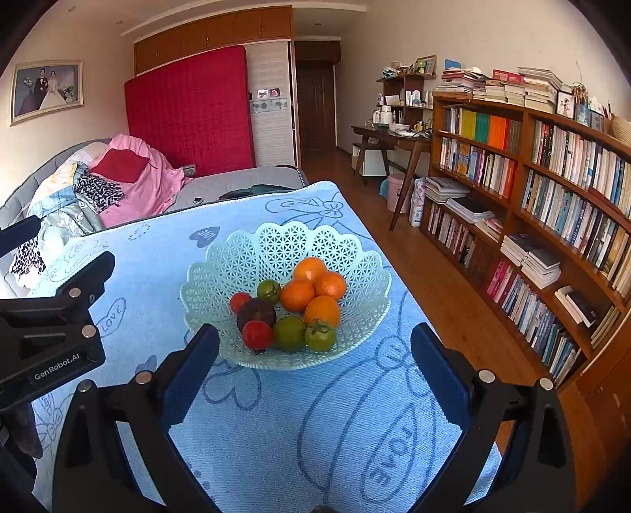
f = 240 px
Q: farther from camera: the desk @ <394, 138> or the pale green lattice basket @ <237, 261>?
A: the desk
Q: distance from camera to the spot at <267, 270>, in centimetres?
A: 32.1 centimetres
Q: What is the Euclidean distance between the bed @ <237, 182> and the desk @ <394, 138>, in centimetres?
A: 129.2 centimetres
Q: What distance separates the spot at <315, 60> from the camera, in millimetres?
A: 3820 millimetres
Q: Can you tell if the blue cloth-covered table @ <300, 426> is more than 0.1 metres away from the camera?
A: yes
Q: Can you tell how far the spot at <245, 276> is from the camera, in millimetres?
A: 306 millimetres
